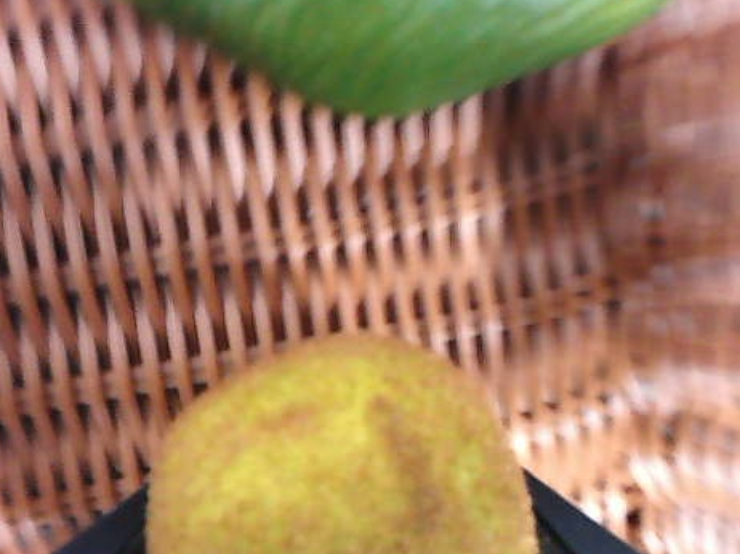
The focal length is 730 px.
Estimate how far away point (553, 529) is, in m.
0.098
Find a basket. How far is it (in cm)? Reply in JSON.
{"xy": [85, 216], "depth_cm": 13.6}
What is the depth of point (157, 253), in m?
0.138
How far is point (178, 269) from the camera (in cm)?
13.9
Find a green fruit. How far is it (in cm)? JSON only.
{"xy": [341, 537], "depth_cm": 8.0}
